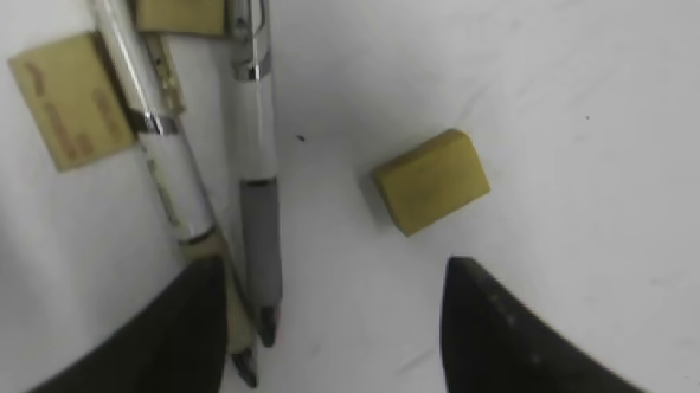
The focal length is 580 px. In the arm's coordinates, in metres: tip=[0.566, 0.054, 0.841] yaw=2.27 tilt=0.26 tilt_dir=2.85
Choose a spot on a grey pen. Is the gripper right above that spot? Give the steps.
Grey pen: at (254, 31)
Going straight down, the gripper lands at: (284, 206)
Gap right in the image ≈ -0.009 m
Gap up in the image ≈ 0.055 m
Image right, in the arm's axes = (cos(yaw), sin(yaw)) = (cos(2.27), sin(2.27)) = (-0.644, 0.765)
Image up, in the arm's axes = (-sin(yaw), cos(yaw)) = (-0.765, -0.644)
Move = gap right * image right + gap up * image up = -0.009 * (-0.644, 0.765) + 0.055 * (-0.765, -0.644) = (-0.036, -0.042) m
Target = tip + move = (0.566, 0.054) + (-0.036, -0.042) = (0.530, 0.012) m
Distance to move = sqrt((-0.036)^2 + (-0.042)^2) = 0.055 m
Lined up (within 0.02 m)? 0.055 >= 0.02, so no
